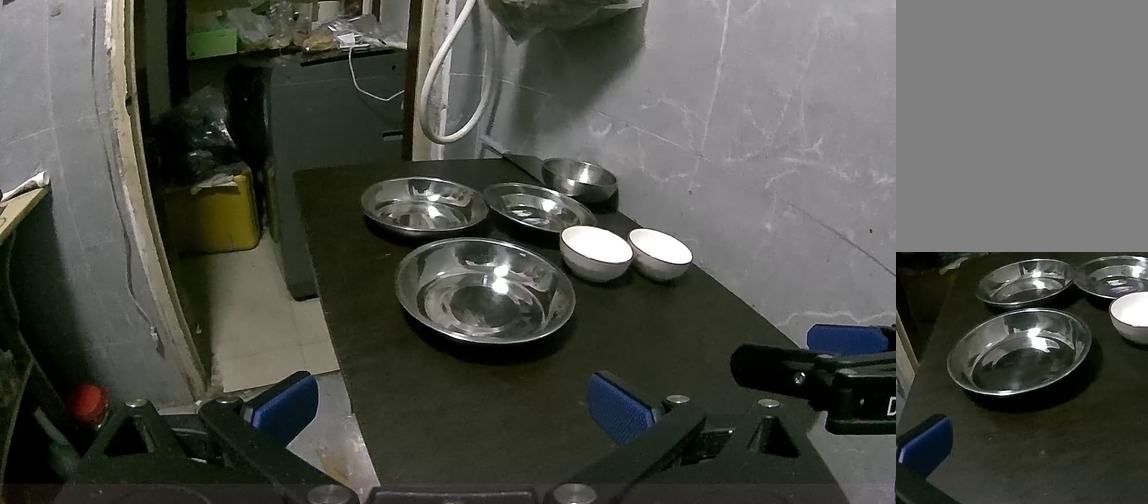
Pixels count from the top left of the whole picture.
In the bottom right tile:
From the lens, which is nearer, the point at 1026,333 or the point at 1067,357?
the point at 1067,357

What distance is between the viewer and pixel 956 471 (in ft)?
1.078

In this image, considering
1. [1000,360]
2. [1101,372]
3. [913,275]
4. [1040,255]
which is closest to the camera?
[1101,372]

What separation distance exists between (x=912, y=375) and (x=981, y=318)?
85.3 cm

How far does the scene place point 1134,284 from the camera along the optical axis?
0.538 m

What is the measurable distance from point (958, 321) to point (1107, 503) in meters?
0.386

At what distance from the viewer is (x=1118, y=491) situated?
275 millimetres

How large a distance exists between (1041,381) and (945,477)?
0.485ft

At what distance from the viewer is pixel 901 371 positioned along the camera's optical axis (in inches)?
51.27

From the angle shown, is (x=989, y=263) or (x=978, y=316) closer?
(x=978, y=316)

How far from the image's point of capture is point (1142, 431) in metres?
0.318

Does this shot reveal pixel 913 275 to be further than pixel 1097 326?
Yes

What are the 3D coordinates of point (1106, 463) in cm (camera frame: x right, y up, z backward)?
(7.1, -7.6, -30.0)

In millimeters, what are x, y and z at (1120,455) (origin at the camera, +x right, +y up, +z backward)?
(85, -70, -304)

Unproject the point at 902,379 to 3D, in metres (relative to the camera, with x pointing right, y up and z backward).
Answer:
(-0.462, -0.013, -1.324)

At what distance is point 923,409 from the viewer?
40.9cm

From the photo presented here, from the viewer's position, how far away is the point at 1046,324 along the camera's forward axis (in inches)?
18.12

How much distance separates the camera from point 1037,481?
303 mm

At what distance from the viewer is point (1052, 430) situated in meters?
0.347

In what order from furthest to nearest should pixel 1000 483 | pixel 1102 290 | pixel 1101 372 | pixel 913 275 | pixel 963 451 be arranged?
pixel 913 275, pixel 1102 290, pixel 1101 372, pixel 963 451, pixel 1000 483

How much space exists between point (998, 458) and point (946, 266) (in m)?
1.763

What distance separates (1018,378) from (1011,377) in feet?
0.034

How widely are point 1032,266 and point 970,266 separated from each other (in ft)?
0.639
